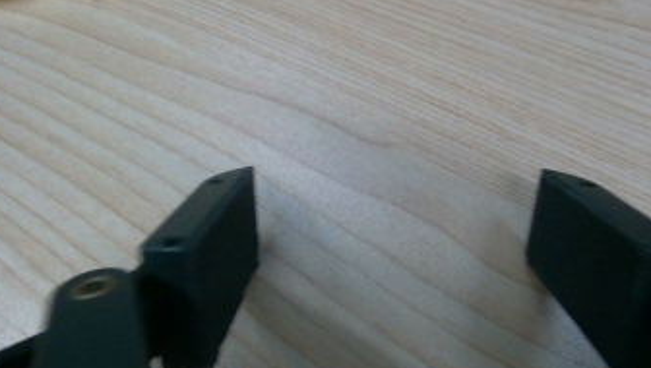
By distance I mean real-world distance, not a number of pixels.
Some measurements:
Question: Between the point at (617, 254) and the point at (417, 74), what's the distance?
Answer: 3 inches

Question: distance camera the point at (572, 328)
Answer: 4 inches

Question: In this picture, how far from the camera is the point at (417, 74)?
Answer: 5 inches

